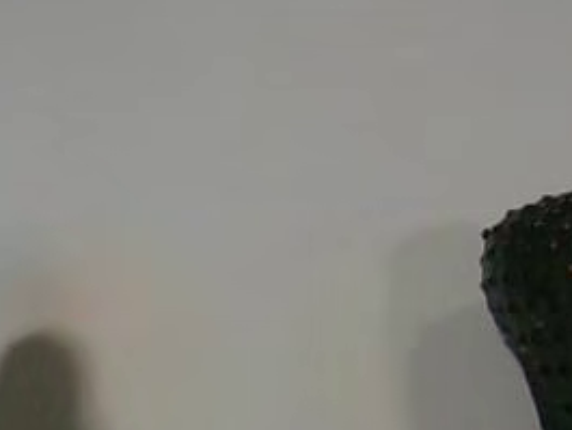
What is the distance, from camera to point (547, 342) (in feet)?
0.31

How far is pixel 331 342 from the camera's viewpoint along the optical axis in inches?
4.60

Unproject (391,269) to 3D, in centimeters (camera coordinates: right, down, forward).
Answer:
(1.4, 0.7, 12.4)

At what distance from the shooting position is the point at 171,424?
11.1 centimetres

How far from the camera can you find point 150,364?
4.63 inches

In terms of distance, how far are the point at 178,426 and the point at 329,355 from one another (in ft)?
0.07

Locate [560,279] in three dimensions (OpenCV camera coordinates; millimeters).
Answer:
(27, 6, 92)

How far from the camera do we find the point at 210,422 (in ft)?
0.36

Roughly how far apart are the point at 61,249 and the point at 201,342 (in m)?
0.03

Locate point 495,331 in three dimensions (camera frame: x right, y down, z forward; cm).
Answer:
(2.5, 1.4, 11.5)

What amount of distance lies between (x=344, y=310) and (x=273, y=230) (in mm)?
18

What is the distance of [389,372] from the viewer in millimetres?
113

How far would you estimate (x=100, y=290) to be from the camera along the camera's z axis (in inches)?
5.01

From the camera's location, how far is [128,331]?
12.2 centimetres

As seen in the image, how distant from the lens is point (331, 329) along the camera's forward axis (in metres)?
0.12
